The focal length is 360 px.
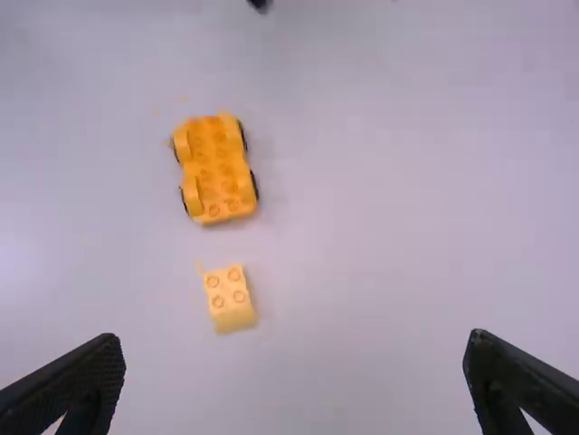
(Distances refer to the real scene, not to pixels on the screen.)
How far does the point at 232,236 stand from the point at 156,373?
0.392ft

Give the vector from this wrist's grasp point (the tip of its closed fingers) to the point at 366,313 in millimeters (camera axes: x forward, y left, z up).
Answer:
(186, -60, -38)

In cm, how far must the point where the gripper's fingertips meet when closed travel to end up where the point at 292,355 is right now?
19.1

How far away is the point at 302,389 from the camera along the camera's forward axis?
0.27 meters

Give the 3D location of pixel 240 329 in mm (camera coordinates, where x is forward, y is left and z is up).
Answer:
(277, 39, -84)

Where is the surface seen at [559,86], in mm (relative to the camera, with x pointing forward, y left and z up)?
(336, -258, 129)

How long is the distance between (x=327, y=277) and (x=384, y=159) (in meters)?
0.12

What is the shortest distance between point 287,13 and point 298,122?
124 millimetres

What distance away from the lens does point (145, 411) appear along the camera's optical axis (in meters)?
0.26

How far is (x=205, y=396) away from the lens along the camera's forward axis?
0.27 meters

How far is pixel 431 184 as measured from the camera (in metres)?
0.31

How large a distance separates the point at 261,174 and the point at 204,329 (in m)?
0.14

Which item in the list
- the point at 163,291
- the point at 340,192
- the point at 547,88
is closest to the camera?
the point at 163,291

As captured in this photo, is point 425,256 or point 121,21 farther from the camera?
point 121,21

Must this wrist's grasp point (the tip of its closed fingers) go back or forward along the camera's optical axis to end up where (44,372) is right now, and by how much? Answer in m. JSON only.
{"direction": "back", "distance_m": 0.024}

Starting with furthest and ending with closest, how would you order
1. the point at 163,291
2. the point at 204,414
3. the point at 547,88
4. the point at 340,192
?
1. the point at 547,88
2. the point at 340,192
3. the point at 163,291
4. the point at 204,414

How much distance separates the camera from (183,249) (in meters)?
0.29

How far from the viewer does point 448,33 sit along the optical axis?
13.78 inches

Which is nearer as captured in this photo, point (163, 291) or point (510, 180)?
point (163, 291)

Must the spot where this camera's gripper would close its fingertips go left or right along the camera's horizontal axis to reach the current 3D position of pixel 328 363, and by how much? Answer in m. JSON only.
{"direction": "right", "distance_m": 0.029}

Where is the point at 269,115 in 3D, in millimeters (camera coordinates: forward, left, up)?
(325, 20, 97)

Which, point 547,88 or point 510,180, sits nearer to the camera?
point 510,180

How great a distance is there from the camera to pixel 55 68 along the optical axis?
0.34 m

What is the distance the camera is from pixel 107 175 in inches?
12.17

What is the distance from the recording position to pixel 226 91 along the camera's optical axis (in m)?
0.33

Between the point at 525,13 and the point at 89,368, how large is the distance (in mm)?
467

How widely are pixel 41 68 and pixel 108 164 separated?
4.94 inches
